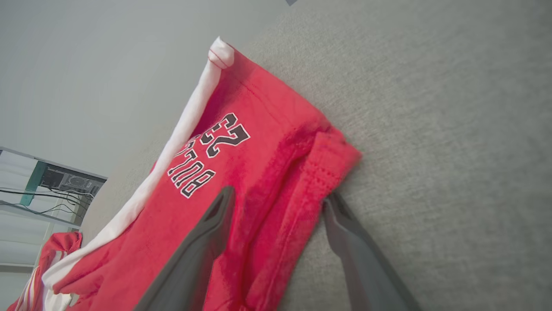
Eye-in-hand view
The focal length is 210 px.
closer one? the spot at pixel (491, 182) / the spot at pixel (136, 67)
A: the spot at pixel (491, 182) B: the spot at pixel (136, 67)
A
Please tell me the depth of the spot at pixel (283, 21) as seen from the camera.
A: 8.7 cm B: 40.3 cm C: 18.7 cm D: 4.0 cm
C
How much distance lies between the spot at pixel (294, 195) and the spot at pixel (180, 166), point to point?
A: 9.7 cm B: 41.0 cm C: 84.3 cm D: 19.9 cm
A
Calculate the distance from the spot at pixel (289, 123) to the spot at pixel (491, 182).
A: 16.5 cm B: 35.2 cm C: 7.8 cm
C
